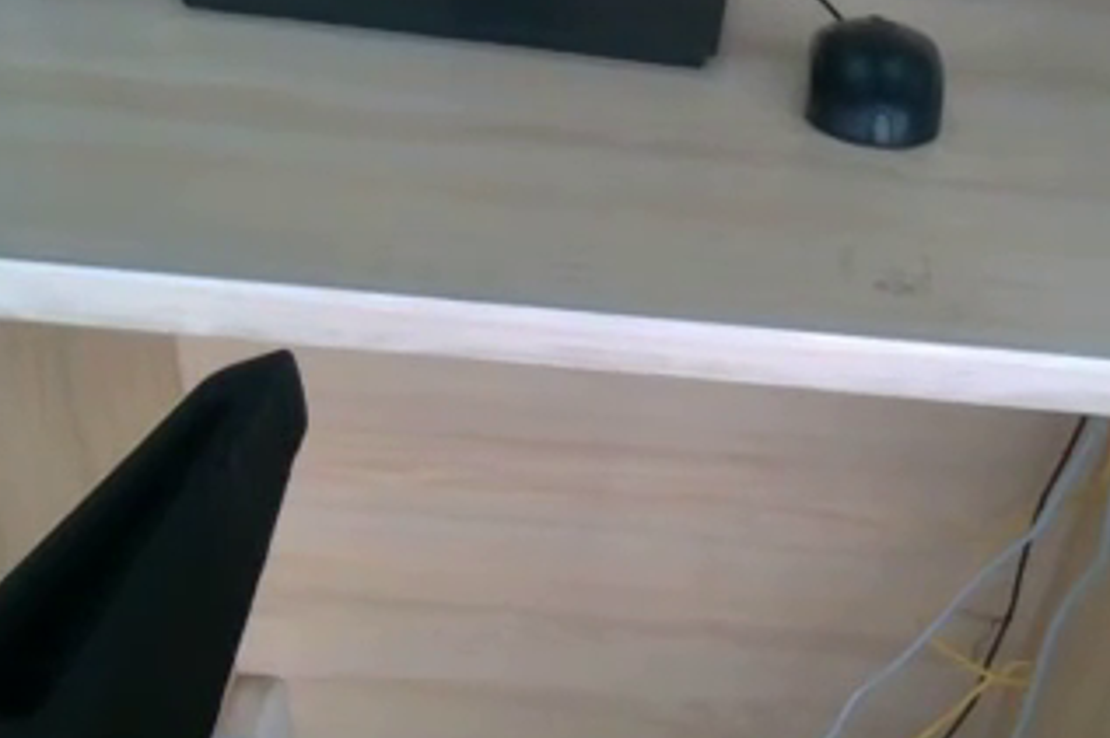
Input: Does the black mouse measure less than 6.5 cm from side to side?
Output: Yes
